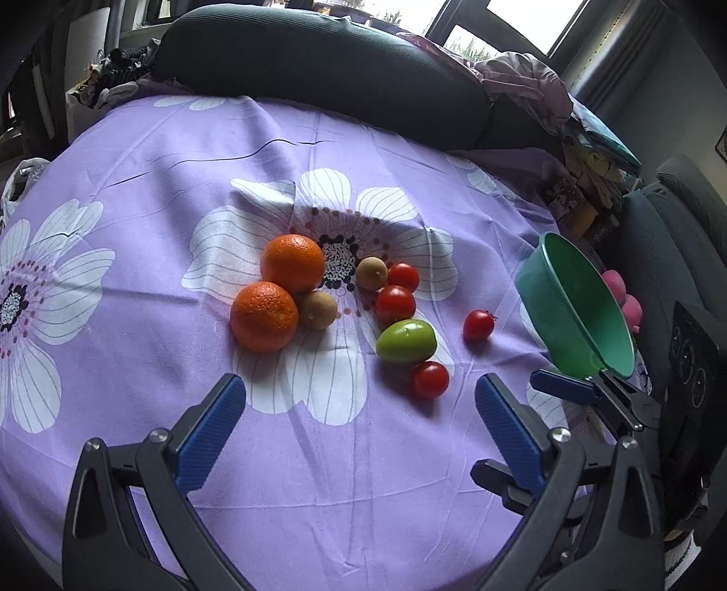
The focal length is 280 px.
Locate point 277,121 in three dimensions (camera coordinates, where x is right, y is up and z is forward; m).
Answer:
(-0.131, 0.264, 0.344)

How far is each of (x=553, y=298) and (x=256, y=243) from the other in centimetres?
26.1

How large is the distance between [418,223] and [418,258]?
3.7 centimetres

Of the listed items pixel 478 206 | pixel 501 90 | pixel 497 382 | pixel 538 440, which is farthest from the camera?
pixel 501 90

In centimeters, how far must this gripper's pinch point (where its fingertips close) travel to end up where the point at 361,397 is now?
5.1

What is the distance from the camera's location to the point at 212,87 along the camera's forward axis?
361mm

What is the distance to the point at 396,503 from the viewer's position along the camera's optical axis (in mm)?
125

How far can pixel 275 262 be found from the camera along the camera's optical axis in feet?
0.56

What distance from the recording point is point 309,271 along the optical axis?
0.592 feet

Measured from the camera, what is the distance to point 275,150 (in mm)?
270

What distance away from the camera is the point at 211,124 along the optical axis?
0.949 ft

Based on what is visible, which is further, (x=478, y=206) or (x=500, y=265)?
(x=478, y=206)

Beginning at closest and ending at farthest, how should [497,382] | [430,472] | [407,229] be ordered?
[497,382]
[430,472]
[407,229]

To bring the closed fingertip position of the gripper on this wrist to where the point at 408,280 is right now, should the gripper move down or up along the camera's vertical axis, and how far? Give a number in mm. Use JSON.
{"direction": "up", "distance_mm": 49}

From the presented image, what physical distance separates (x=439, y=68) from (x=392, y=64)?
0.363ft

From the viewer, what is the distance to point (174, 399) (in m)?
0.11

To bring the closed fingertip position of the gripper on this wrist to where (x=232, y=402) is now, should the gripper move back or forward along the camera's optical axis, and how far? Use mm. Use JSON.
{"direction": "back", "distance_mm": 36}

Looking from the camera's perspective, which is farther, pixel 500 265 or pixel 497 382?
pixel 500 265

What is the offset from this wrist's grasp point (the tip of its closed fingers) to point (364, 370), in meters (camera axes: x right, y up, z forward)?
(0.000, -0.016, 0.057)

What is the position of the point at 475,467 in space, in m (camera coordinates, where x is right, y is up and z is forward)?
(0.054, -0.083, 0.110)

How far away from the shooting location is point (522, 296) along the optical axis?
0.26m

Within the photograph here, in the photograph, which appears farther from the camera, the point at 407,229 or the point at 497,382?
the point at 407,229

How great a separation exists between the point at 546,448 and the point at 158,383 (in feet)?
0.55

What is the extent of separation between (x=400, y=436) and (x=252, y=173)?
0.28 meters

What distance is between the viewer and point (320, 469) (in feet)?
0.42

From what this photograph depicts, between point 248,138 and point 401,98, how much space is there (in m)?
0.34

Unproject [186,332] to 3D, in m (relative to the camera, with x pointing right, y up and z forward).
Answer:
(-0.098, -0.019, 0.130)
